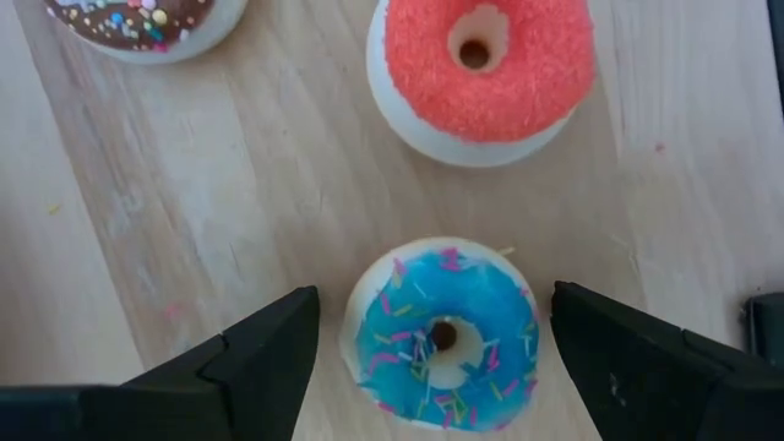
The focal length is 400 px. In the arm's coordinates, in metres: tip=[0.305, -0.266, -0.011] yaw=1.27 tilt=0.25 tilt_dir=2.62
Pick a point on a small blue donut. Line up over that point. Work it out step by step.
Small blue donut: at (444, 333)
Where the gripper would land: (431, 294)
Error right in the image ≈ 0.001 m
Error up in the image ≈ -0.005 m
Image right, in the arm's axes = (cos(yaw), sin(yaw)) = (cos(1.27), sin(1.27)) = (0.296, 0.955)
Image up, in the arm's axes = (-sin(yaw), cos(yaw)) = (-0.955, 0.296)
Move = error right · image right + error up · image up = 0.001 · (0.296, 0.955) + (-0.005) · (-0.955, 0.296) = (0.005, -0.001) m
Target = tip + move = (0.305, -0.266) + (0.005, -0.001) = (0.310, -0.267) m
Distance to move = √(0.005² + (-0.001)²) = 0.005 m
Already lined up (within 0.02 m)? 0.005 < 0.02, so yes
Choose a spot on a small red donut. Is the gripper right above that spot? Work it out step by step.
Small red donut: at (482, 67)
Where the gripper would land: (431, 294)
Error right in the image ≈ 0.008 m
Error up in the image ≈ 0.056 m
Image right, in the arm's axes = (cos(yaw), sin(yaw)) = (cos(1.27), sin(1.27)) = (0.296, 0.955)
Image up, in the arm's axes = (-sin(yaw), cos(yaw)) = (-0.955, 0.296)
Move = error right · image right + error up · image up = 0.008 · (0.296, 0.955) + 0.056 · (-0.955, 0.296) = (-0.051, 0.024) m
Target = tip + move = (0.305, -0.266) + (-0.051, 0.024) = (0.254, -0.242) m
Distance to move = √((-0.051)² + 0.024²) = 0.056 m
Lined up (within 0.02 m)? 0.056 ≥ 0.02, so no
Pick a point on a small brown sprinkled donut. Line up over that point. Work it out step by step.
Small brown sprinkled donut: at (145, 18)
Where the gripper would land: (431, 294)
Error right in the image ≈ -0.064 m
Error up in the image ≈ 0.065 m
Image right, in the arm's axes = (cos(yaw), sin(yaw)) = (cos(1.27), sin(1.27)) = (0.296, 0.955)
Image up, in the arm's axes = (-sin(yaw), cos(yaw)) = (-0.955, 0.296)
Move = error right · image right + error up · image up = -0.064 · (0.296, 0.955) + 0.065 · (-0.955, 0.296) = (-0.081, -0.042) m
Target = tip + move = (0.305, -0.266) + (-0.081, -0.042) = (0.224, -0.308) m
Distance to move = √((-0.081)² + (-0.042)²) = 0.091 m
Already lined up (within 0.02 m)? 0.091 ≥ 0.02, so no
